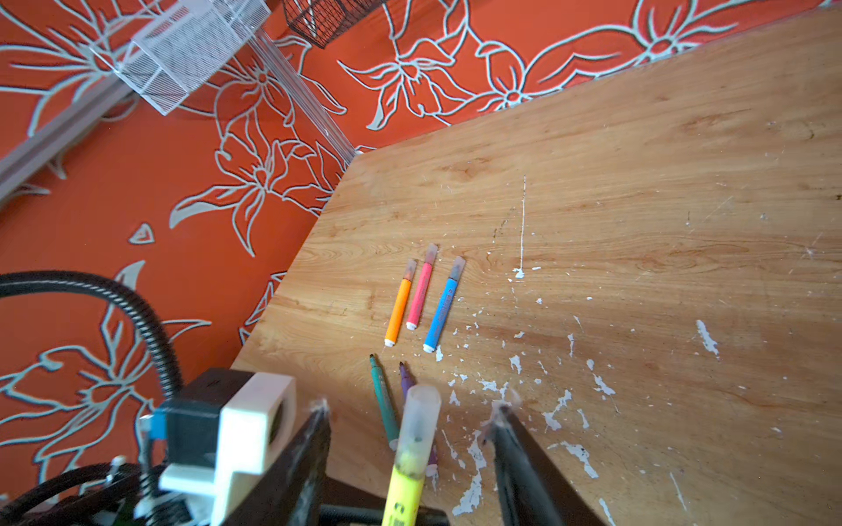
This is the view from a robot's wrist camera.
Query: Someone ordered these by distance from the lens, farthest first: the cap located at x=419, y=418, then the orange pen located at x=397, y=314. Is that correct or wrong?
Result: wrong
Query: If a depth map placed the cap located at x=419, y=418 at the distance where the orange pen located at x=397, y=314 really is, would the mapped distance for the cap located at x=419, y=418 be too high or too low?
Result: too high
